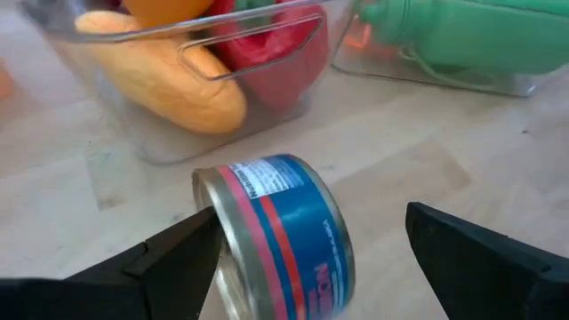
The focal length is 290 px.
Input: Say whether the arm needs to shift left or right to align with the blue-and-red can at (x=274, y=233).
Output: Left.
